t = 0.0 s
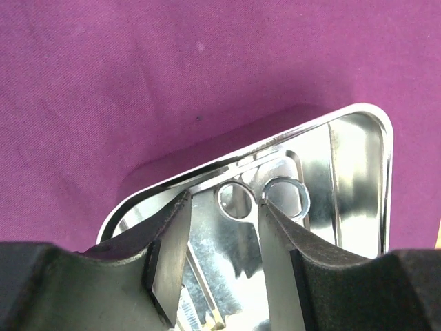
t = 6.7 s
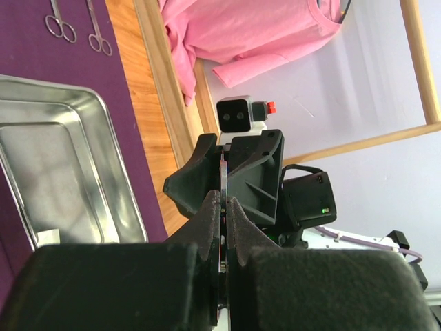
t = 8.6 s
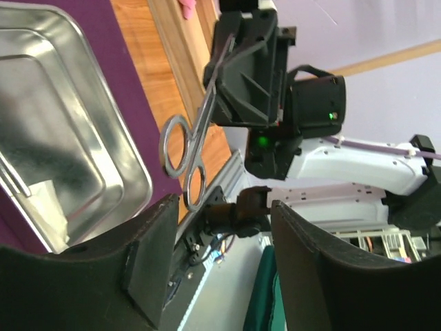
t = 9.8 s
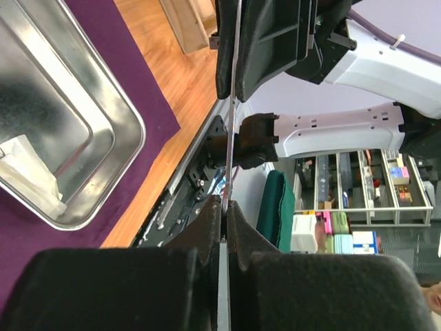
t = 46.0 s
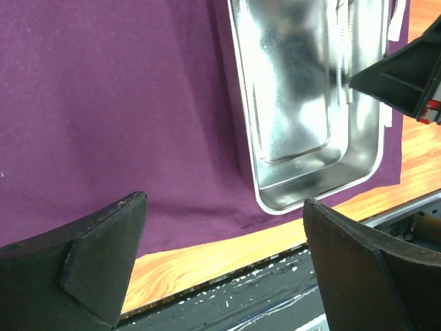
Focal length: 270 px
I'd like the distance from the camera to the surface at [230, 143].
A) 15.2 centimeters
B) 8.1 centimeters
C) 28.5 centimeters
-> C) 28.5 centimeters
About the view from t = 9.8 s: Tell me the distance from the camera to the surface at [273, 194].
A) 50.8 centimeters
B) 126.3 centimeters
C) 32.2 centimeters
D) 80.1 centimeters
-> D) 80.1 centimeters
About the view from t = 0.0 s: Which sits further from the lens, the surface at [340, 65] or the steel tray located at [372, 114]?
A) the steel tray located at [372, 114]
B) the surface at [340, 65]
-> B) the surface at [340, 65]
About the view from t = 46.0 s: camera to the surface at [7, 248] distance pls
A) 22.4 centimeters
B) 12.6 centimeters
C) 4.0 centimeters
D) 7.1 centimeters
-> D) 7.1 centimeters
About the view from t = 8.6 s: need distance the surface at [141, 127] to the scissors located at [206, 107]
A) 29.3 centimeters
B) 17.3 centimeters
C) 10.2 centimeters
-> A) 29.3 centimeters
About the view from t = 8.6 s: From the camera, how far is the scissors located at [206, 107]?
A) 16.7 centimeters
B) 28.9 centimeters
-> A) 16.7 centimeters
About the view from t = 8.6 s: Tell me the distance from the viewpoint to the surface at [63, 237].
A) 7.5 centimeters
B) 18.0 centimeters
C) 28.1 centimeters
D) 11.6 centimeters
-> C) 28.1 centimeters
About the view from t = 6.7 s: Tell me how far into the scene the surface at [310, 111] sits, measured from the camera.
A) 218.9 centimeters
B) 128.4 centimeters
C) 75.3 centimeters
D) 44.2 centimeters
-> C) 75.3 centimeters
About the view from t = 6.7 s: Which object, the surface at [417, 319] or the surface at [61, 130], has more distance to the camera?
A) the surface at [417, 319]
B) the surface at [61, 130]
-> B) the surface at [61, 130]
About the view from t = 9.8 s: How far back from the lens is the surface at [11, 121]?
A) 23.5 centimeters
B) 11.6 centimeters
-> A) 23.5 centimeters
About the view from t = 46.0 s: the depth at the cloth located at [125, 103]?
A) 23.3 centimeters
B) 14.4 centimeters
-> A) 23.3 centimeters
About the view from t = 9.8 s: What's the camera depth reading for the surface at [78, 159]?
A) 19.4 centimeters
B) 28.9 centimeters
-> B) 28.9 centimeters
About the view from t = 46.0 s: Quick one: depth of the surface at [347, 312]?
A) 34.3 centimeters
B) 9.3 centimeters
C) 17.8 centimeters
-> B) 9.3 centimeters
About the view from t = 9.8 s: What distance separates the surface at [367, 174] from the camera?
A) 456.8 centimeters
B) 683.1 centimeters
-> A) 456.8 centimeters
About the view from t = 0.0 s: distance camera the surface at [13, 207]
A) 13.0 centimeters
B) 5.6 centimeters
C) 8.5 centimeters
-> A) 13.0 centimeters
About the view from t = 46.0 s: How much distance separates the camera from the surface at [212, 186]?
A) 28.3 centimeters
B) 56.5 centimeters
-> A) 28.3 centimeters
